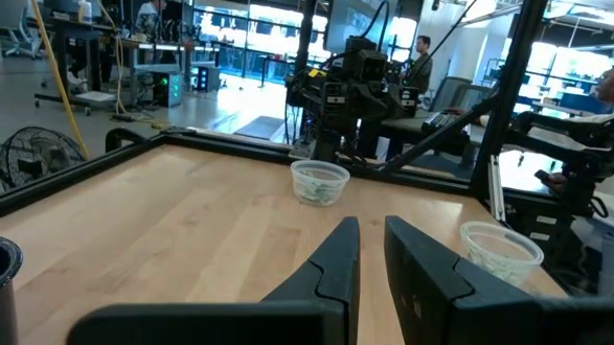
Straight-line distance, gripper fingertips to the black mug near column 10, row 252? -> 25.6 cm.
